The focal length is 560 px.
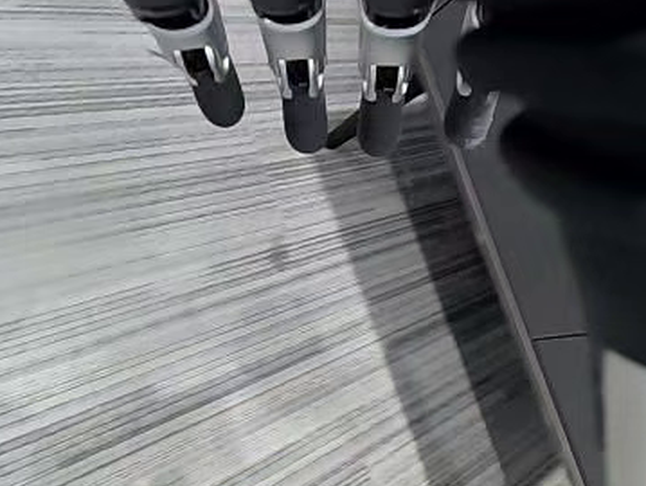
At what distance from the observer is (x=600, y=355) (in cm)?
8.3

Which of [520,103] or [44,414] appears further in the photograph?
[44,414]

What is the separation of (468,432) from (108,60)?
0.720 meters

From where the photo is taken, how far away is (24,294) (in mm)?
586

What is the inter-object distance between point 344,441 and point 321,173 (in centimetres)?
36.2

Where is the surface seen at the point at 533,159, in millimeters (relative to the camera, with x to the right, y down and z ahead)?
(27, -10, 69)

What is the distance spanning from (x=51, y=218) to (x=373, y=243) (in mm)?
417

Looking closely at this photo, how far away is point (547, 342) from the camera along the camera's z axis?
1.949ft

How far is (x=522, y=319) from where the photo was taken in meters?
0.617

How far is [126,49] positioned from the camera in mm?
683

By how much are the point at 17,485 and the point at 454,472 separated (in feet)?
1.866

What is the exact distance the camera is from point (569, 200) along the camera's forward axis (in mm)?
66

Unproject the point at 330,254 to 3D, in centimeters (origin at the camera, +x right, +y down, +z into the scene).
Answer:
(1.1, 1.7, 77.8)

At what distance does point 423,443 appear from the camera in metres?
0.814

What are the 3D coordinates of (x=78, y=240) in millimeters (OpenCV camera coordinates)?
(-260, -3, 620)

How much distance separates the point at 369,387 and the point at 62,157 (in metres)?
0.478

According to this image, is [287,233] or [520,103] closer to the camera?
[520,103]

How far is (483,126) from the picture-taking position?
15.7 cm

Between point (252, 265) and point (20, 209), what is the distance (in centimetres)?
25.8

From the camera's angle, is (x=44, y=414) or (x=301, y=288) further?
(x=301, y=288)

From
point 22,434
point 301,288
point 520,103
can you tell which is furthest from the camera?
point 301,288

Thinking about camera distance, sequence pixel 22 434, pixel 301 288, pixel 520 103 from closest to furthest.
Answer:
pixel 520 103
pixel 22 434
pixel 301 288

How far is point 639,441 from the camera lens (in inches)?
3.26
